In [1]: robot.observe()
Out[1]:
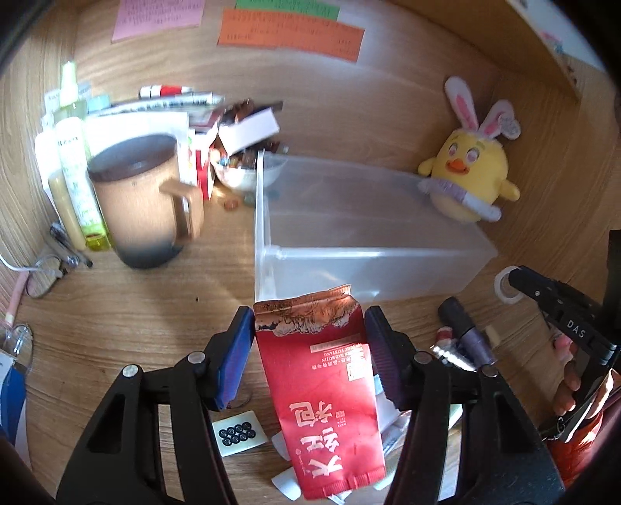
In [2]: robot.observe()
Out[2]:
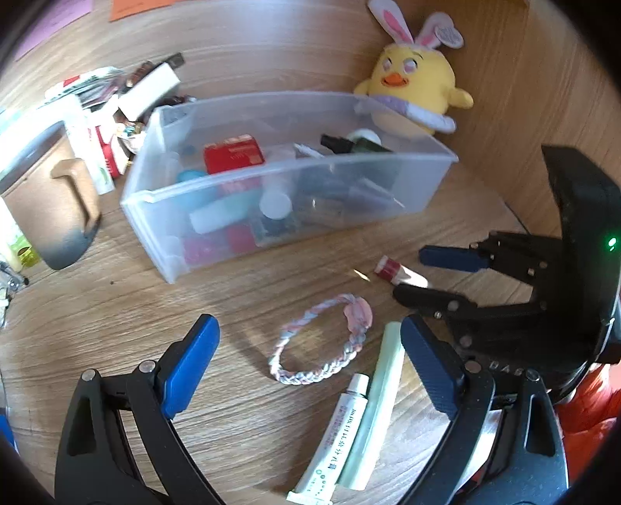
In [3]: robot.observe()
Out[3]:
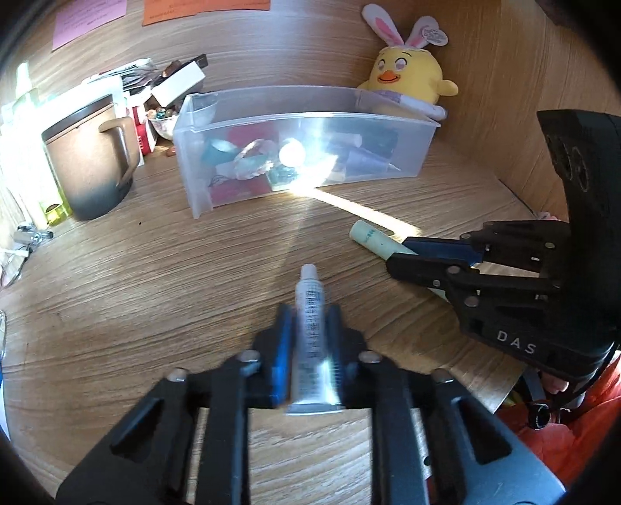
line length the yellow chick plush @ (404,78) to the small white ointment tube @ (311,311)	0.400 m.
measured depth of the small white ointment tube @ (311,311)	0.117 m.
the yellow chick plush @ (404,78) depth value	0.299 m.
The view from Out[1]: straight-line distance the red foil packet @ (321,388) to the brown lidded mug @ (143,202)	0.174 m.
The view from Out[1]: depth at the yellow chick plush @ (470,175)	0.319 m.
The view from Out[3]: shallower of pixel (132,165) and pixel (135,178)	Pixel (132,165).
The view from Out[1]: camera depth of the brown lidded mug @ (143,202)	0.146 m.
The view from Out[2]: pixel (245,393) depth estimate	0.115 m.
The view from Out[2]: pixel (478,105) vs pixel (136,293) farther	Pixel (478,105).
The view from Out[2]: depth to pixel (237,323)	0.142 m.
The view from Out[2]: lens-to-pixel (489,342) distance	0.091 m.
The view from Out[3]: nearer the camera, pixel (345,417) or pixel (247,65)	Pixel (345,417).
